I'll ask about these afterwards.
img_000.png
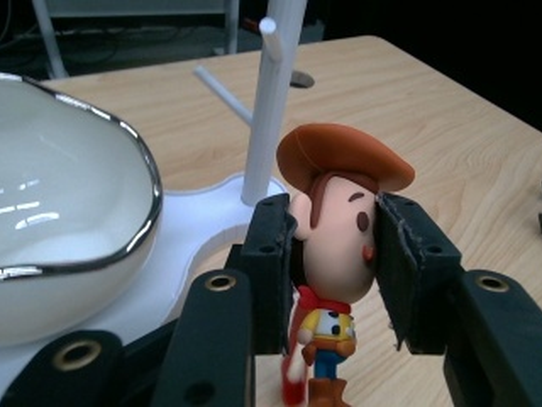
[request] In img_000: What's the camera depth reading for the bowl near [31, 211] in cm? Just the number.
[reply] 23.3
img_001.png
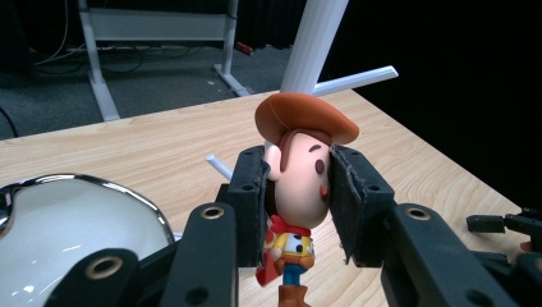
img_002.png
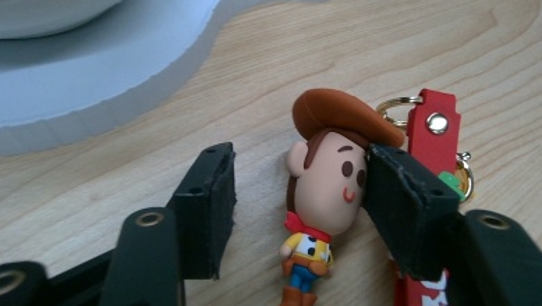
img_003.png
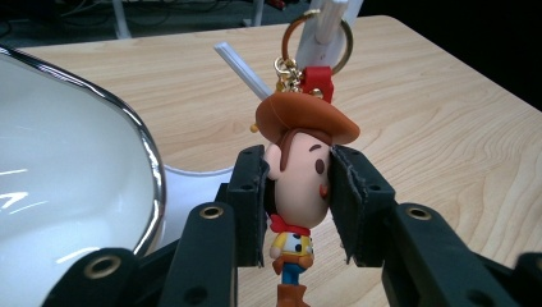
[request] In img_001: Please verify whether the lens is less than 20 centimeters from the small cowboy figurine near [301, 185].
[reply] Yes.
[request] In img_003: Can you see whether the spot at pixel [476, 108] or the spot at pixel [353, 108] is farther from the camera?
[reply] spot at pixel [476, 108]
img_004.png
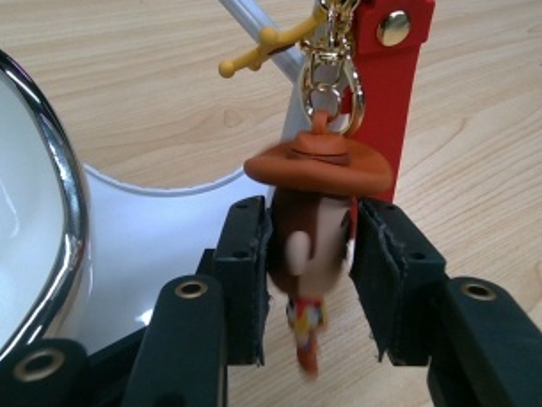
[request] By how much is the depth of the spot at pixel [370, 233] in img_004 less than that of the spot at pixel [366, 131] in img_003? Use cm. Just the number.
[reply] 20.0
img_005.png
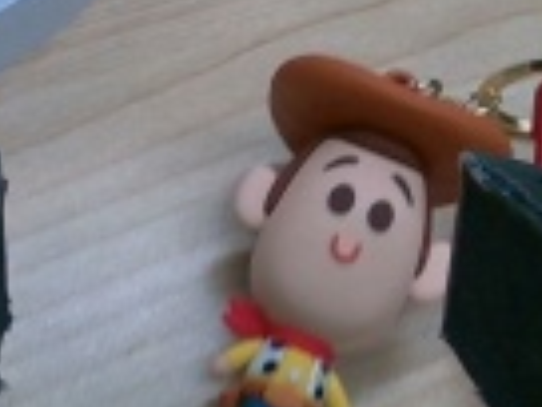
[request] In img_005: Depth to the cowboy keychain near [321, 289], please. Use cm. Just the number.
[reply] 13.1
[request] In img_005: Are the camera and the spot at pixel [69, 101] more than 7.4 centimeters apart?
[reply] Yes.
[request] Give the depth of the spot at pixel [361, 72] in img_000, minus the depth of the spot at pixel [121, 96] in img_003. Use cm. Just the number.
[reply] 26.5
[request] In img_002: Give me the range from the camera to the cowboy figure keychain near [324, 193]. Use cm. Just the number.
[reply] 8.4
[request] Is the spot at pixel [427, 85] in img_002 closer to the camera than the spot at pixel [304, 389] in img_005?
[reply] No.
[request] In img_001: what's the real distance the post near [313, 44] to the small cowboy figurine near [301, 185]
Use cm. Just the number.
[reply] 8.5
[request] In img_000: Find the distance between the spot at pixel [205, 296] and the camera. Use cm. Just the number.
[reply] 6.7
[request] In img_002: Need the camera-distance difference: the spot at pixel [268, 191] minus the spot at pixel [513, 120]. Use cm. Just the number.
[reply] -3.5
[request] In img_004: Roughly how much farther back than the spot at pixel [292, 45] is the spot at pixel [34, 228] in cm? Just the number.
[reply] 4.5
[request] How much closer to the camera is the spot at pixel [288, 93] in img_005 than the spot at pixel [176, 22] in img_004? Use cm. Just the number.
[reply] 12.7
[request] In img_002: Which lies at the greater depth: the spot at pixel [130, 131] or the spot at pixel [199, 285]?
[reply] spot at pixel [130, 131]
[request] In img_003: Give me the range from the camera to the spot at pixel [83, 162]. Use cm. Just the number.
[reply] 15.5
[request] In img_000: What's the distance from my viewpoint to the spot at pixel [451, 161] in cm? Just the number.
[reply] 39.6
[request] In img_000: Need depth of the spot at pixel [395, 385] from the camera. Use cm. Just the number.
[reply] 22.0
